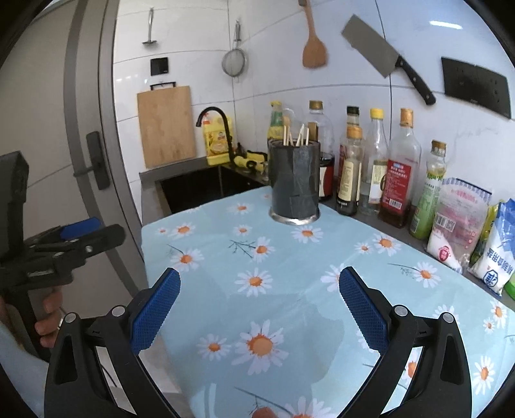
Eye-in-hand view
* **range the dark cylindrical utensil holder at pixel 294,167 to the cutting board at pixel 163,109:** 73 cm
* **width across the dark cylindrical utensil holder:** 10 cm
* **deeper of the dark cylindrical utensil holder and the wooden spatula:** The wooden spatula
